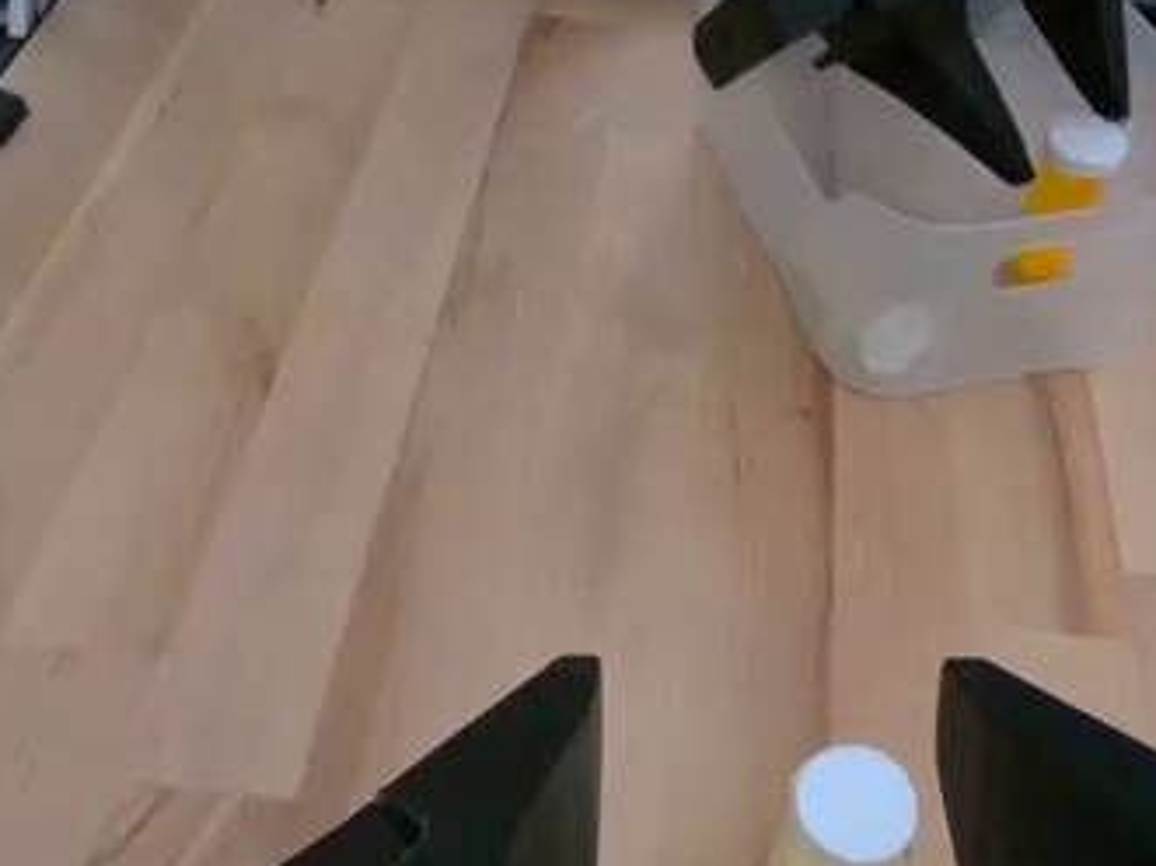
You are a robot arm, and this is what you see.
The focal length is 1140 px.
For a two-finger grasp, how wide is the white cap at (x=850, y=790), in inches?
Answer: 1.0 in
